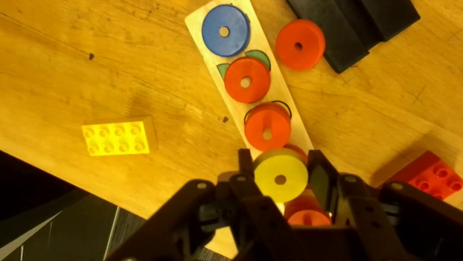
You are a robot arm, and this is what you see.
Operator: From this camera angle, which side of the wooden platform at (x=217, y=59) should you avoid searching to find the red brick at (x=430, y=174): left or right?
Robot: Left.
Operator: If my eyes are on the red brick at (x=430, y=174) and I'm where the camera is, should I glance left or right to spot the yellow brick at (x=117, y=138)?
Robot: Left.
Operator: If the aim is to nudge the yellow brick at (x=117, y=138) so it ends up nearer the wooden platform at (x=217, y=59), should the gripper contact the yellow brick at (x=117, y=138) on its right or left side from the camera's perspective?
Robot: Left.
